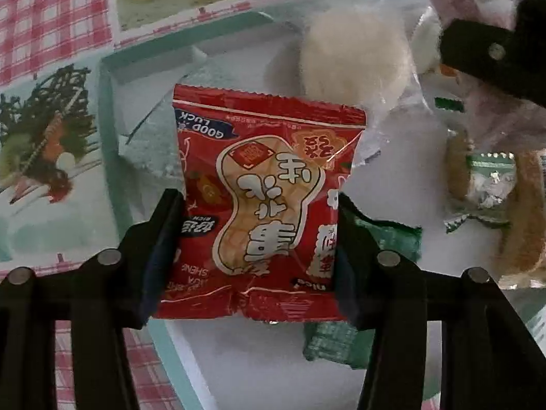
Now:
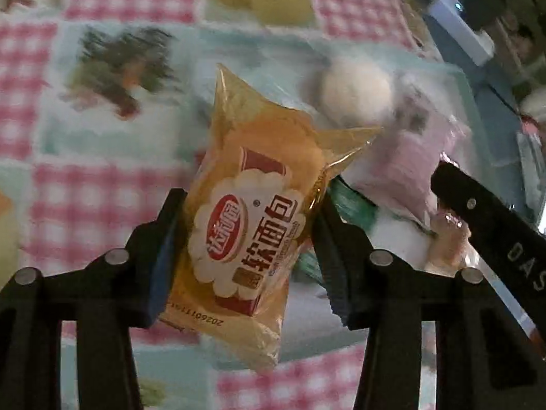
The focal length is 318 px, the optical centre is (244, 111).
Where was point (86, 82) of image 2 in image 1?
[12, 166]
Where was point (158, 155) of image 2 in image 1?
[104, 235]
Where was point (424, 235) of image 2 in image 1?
[488, 231]
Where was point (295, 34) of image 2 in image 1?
[245, 4]
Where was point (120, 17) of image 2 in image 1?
[28, 70]
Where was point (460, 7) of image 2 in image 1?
out of view
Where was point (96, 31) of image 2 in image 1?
[7, 98]
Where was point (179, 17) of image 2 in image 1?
[90, 40]
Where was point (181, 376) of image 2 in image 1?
out of view
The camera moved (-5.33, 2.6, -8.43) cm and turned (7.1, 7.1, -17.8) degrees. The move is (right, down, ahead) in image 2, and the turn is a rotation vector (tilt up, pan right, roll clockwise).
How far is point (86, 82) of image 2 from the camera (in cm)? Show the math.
In image 1: (12, 166)
Lens distortion: too large to triangulate
Depth by eye ≈ 22.6 cm
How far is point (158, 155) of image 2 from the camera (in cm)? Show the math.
In image 1: (104, 235)
Lens distortion: too large to triangulate
Depth by eye ≈ 21.9 cm
